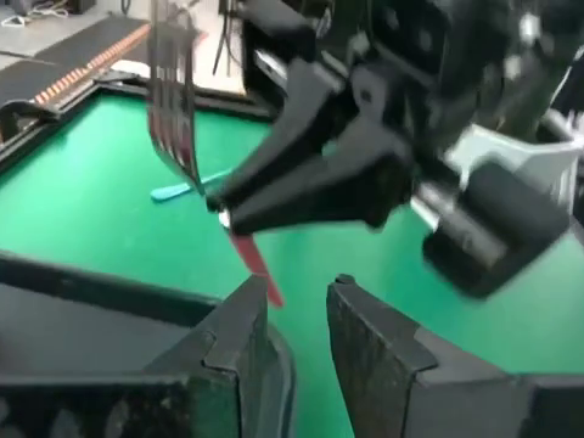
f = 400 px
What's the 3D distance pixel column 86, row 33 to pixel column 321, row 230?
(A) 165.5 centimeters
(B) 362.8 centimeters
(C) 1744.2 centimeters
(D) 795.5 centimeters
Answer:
B
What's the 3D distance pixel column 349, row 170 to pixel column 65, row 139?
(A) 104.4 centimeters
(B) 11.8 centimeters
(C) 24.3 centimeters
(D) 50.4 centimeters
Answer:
D
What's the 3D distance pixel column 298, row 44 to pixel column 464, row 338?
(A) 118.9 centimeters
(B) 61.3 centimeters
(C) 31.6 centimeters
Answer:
C
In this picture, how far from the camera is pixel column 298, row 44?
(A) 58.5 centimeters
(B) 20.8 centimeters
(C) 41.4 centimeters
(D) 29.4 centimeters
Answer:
B
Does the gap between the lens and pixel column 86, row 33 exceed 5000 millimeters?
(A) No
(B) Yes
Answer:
A
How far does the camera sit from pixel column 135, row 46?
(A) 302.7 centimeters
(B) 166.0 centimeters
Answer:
A
